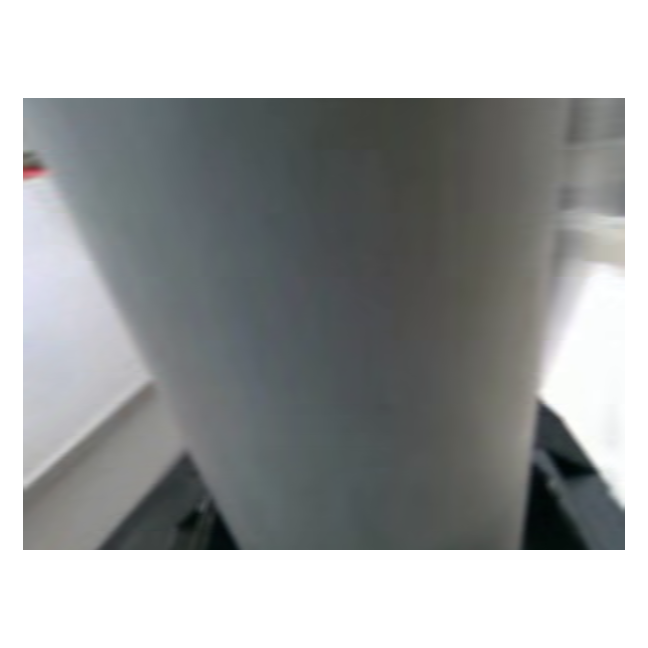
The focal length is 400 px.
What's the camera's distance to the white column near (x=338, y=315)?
around 1.8 inches
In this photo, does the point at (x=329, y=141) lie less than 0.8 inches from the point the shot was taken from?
no
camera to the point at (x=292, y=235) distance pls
around 1.6 inches
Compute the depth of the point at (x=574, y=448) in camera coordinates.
around 2.6 inches
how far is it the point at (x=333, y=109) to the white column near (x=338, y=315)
around 0.8 inches
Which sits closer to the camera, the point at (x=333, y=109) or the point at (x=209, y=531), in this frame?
the point at (x=333, y=109)
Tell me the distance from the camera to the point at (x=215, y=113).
around 1.5 inches
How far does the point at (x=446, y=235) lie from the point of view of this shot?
around 1.6 inches
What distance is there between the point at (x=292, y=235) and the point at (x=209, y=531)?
around 1.9 inches
